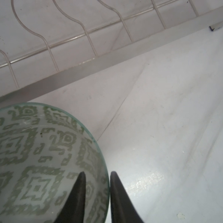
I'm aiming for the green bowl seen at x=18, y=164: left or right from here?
Left.
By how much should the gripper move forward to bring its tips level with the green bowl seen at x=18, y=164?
1.1 inches.
